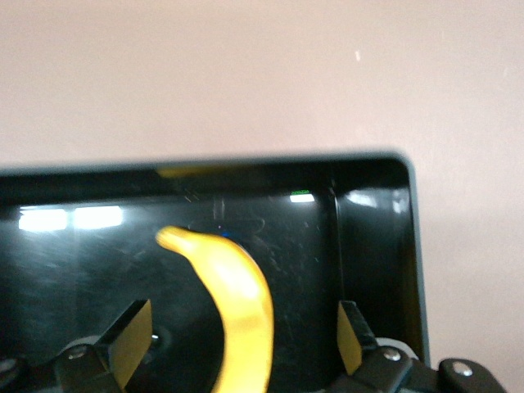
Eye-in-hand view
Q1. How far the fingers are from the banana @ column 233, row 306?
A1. about 1.1 in

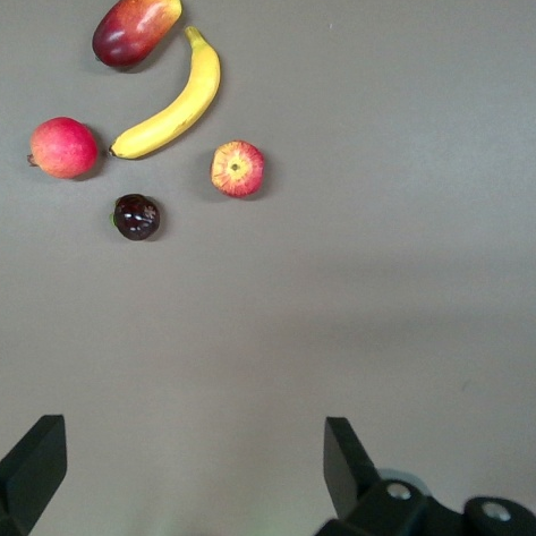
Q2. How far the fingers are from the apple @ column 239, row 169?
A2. about 16.4 in

